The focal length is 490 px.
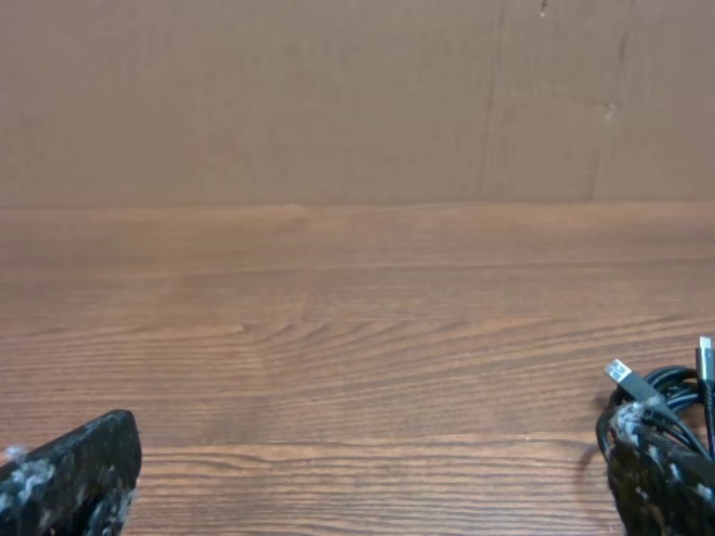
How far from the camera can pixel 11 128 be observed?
0.585m

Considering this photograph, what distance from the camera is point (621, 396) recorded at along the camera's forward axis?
30.5cm

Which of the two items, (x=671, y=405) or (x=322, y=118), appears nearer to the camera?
(x=671, y=405)

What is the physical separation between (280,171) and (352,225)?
119 mm

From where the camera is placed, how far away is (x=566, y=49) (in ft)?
1.745

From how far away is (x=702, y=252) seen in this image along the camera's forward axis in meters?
0.492

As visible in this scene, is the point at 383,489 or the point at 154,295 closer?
the point at 383,489

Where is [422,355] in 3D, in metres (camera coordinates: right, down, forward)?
(0.049, 0.066, 0.365)

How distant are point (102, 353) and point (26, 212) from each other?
35.1cm

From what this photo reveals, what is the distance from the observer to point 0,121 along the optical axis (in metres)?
0.581

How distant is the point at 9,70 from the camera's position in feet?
1.814

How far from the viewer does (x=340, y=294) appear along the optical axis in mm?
439

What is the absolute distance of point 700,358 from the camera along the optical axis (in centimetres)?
29.3

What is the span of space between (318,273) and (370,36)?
0.886ft

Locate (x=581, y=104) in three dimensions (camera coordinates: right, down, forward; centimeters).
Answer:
(26.7, -19.4, 56.1)

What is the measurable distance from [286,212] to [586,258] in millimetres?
347

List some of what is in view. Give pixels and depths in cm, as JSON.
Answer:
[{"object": "brown cardboard wall", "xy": [349, 90], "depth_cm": 55.5}]

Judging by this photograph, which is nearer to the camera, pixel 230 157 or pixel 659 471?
pixel 659 471
